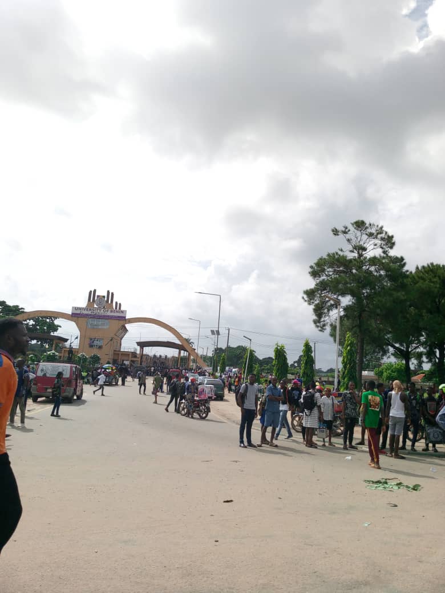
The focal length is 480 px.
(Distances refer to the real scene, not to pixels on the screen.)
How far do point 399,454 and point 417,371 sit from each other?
2772cm

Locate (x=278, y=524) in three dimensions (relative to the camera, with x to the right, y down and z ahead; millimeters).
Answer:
(658, 2670, 5602)

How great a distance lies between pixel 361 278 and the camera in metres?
27.2

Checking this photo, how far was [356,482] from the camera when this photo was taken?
27.2ft

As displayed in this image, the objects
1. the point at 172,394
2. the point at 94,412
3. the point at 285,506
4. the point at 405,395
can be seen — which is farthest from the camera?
the point at 172,394

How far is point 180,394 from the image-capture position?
22609 millimetres

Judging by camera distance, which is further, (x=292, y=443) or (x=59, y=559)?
(x=292, y=443)

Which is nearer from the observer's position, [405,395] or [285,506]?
[285,506]

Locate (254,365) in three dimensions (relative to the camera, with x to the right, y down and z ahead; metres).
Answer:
(3.61, 7.91, 54.53)

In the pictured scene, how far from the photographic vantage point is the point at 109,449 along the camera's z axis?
34.8 feet

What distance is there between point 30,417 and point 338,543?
14.3 m

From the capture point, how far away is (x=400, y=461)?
11.4 m

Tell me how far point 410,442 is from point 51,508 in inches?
514

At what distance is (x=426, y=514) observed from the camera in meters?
6.35

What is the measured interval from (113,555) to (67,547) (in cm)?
52

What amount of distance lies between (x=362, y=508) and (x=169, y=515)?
2.69 meters

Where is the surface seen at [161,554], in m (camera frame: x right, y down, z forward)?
(-0.57, 2.44, 4.51)

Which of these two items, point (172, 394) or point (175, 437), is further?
point (172, 394)

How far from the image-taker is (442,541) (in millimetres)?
5195

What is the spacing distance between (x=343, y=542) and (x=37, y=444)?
800 centimetres

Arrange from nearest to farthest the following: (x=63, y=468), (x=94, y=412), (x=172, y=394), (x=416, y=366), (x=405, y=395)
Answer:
(x=63, y=468) < (x=405, y=395) < (x=94, y=412) < (x=172, y=394) < (x=416, y=366)

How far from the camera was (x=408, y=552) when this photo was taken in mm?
4812

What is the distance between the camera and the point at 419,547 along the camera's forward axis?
196 inches
